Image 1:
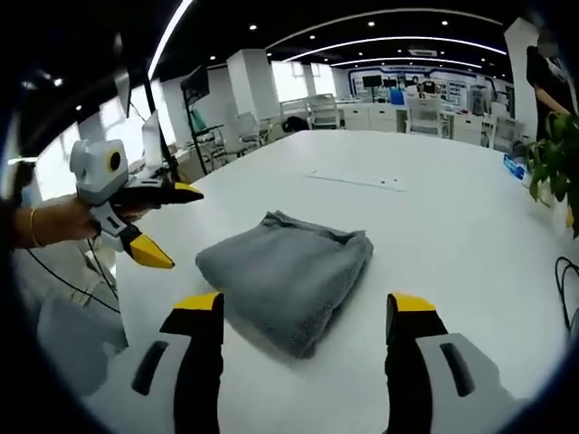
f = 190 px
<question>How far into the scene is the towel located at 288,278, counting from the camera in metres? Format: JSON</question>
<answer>{"value_m": 0.195}</answer>
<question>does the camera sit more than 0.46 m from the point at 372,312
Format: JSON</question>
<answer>{"value": false}</answer>
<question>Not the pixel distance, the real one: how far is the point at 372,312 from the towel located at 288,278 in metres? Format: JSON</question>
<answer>{"value_m": 0.104}</answer>
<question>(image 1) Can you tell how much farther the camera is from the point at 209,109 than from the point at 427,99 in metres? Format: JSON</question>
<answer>{"value_m": 2.255}</answer>
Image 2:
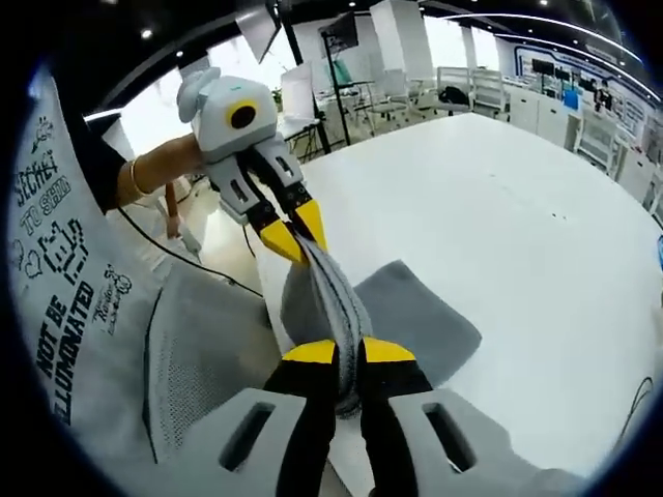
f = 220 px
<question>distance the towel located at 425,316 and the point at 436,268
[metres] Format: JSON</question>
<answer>{"value_m": 0.087}</answer>
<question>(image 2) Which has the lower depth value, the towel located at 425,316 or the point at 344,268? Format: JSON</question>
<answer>{"value": "towel located at 425,316"}</answer>
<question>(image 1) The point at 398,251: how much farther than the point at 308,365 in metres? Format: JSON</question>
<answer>{"value_m": 0.101}</answer>
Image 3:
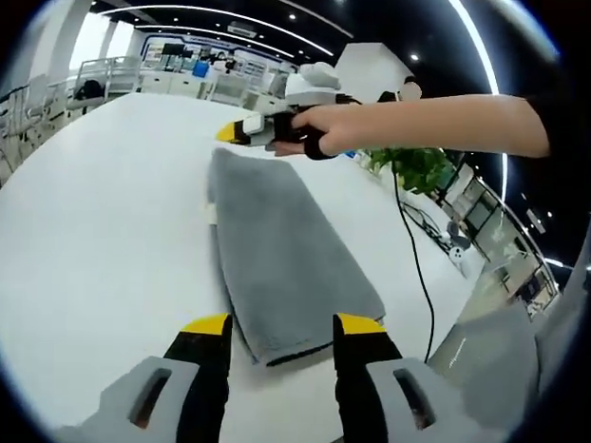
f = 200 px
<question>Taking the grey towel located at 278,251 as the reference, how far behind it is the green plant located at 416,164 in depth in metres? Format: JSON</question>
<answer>{"value_m": 0.447}</answer>
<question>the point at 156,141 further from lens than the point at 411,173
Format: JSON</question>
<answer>{"value": false}</answer>
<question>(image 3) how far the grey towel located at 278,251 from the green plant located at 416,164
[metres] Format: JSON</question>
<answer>{"value_m": 0.725}</answer>
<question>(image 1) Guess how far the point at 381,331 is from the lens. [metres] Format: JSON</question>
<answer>{"value_m": 0.162}</answer>
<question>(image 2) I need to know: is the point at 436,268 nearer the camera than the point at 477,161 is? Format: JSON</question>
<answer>{"value": true}</answer>
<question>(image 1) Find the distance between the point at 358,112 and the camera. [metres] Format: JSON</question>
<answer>{"value_m": 2.435}</answer>
